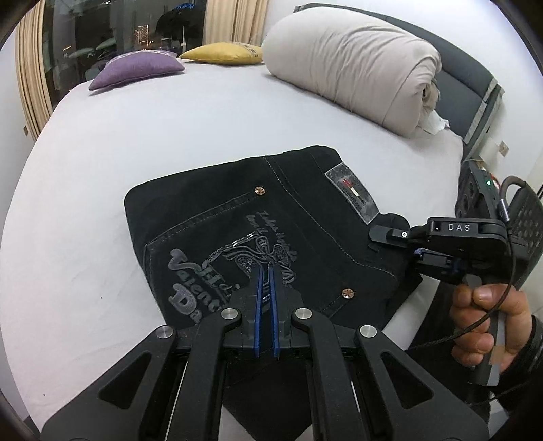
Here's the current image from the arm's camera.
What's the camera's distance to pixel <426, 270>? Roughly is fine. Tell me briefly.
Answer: 0.17 m from the camera.
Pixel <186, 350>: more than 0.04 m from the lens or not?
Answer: Yes.
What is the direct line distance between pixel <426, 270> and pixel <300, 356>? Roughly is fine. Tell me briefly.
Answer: It comes to 0.18 m.
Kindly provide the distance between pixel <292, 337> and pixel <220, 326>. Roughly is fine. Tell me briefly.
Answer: That's roughly 0.03 m.
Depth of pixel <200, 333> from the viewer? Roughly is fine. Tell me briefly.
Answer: Close to 0.07 m.
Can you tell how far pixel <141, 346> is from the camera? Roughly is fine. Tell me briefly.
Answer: Around 0.06 m.
